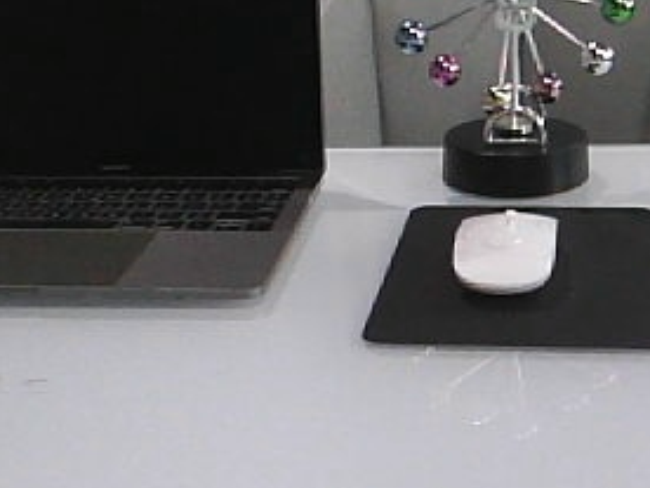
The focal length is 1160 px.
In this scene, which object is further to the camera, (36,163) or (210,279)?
(36,163)

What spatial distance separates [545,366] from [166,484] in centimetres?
19.1

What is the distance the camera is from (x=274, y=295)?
663mm

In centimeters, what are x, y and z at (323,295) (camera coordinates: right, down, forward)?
(-0.1, 2.9, 65.9)

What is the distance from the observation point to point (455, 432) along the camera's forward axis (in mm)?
510

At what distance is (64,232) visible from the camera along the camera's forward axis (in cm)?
75.0

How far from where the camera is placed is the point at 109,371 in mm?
590

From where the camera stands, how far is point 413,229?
2.431 feet

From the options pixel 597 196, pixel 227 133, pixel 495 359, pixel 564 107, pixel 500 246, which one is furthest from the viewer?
pixel 564 107

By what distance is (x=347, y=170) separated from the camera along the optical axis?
0.86m

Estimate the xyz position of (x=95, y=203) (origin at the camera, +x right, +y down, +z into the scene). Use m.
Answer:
(-0.153, -0.027, 0.800)

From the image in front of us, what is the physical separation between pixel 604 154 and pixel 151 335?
15.84 inches

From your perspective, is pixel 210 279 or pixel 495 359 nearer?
pixel 495 359

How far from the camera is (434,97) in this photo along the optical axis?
1035mm

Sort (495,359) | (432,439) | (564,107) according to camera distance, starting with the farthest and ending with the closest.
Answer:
(564,107) > (495,359) > (432,439)

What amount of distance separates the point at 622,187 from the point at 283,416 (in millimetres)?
365

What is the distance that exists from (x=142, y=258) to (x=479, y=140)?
10.30 inches

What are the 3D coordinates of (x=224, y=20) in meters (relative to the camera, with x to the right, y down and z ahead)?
(-0.069, -0.155, 0.822)

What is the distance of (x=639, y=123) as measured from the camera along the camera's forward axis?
3.327ft

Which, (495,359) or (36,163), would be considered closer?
(495,359)

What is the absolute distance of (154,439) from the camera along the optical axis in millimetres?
523

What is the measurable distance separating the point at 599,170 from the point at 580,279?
0.657 ft

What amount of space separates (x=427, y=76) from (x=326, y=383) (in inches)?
20.79
